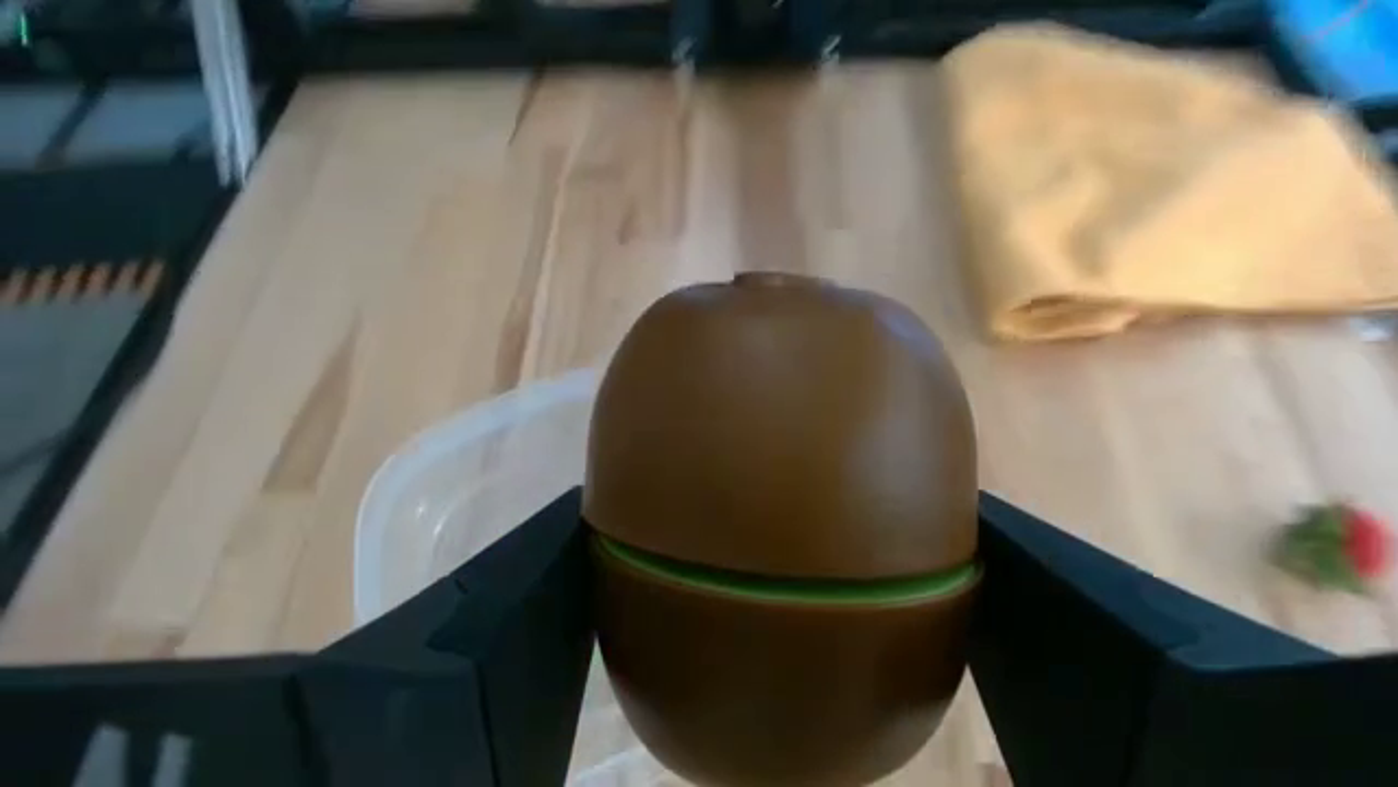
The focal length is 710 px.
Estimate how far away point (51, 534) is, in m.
0.350
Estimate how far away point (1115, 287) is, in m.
0.363
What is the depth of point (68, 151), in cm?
51.4
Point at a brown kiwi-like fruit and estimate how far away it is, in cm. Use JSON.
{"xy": [778, 488], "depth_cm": 7.8}
